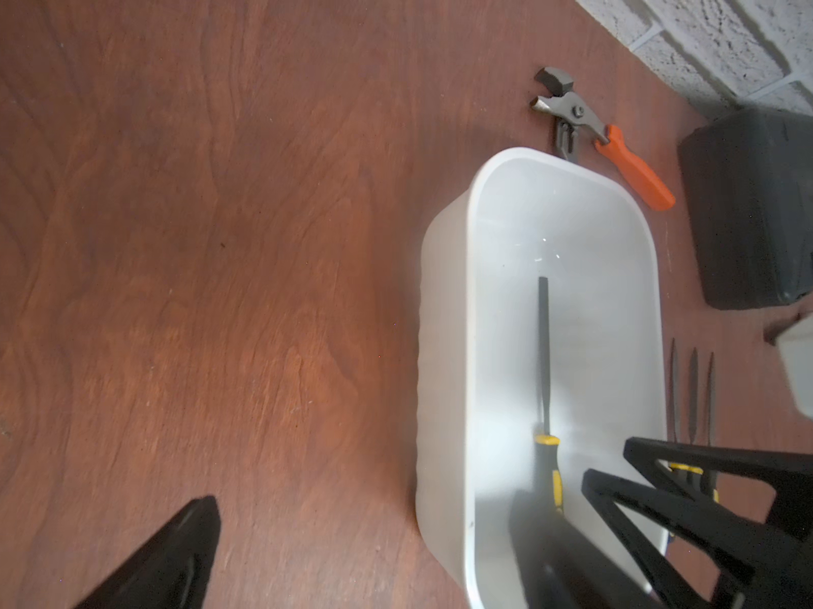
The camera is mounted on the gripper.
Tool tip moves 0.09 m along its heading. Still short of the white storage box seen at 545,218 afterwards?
Yes
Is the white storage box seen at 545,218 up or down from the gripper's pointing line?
Up
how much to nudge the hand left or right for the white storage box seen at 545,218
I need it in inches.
5.3 in right
